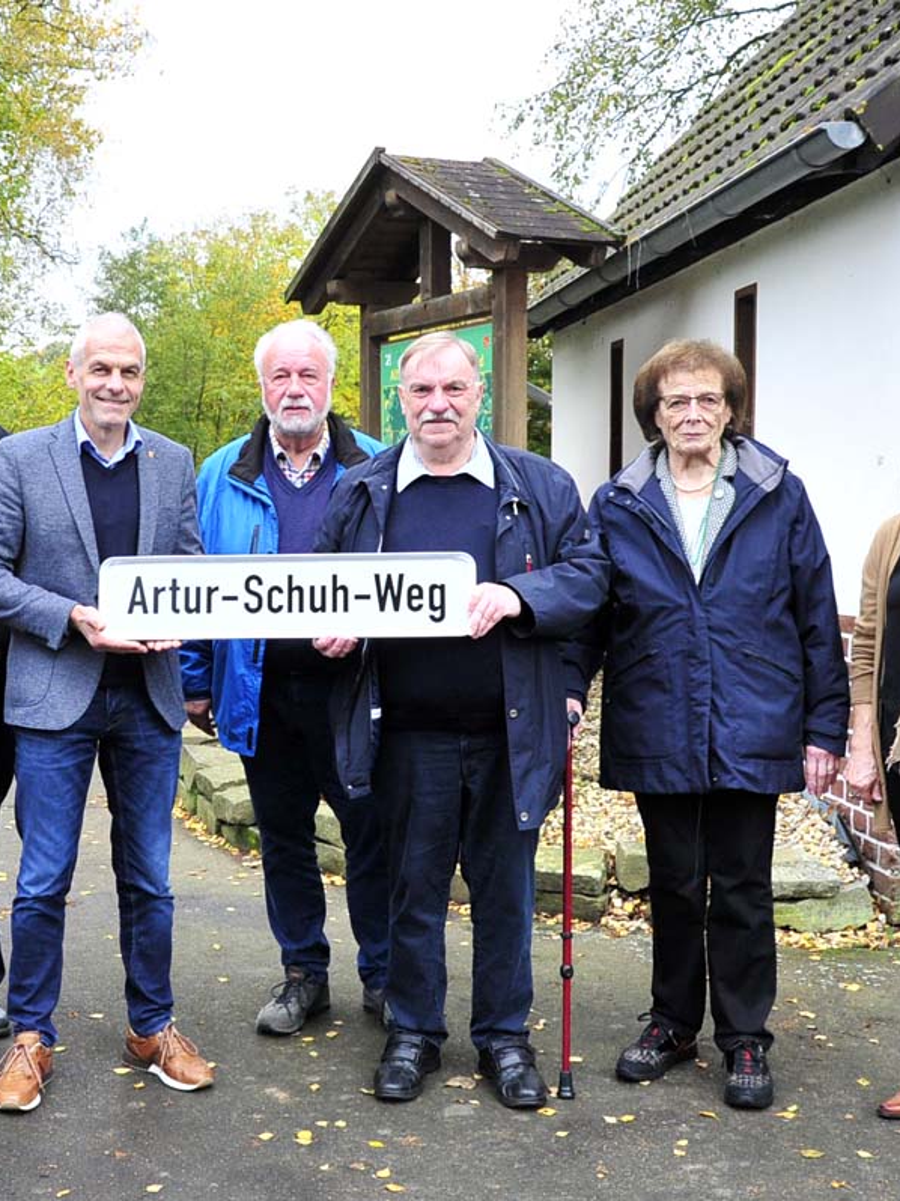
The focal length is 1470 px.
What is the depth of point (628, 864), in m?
6.359
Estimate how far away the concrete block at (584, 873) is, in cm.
630.5
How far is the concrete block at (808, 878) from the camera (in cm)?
610.9
